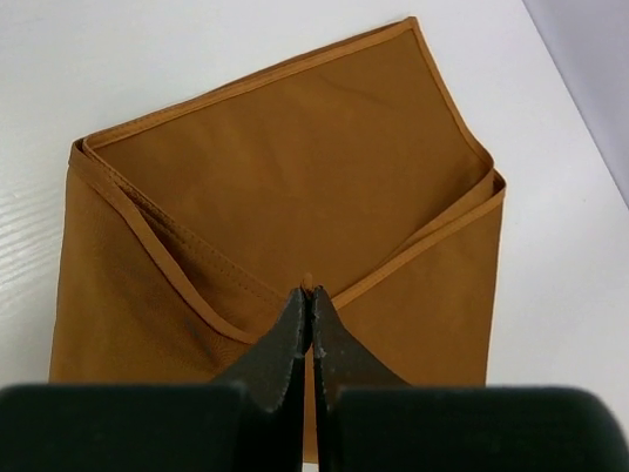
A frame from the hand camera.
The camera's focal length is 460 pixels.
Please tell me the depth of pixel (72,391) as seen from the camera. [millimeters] 34
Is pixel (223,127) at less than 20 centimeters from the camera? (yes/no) no
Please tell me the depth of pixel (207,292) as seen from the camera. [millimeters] 255
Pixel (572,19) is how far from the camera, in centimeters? 47
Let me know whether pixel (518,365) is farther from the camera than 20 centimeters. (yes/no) yes
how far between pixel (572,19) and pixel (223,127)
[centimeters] 40
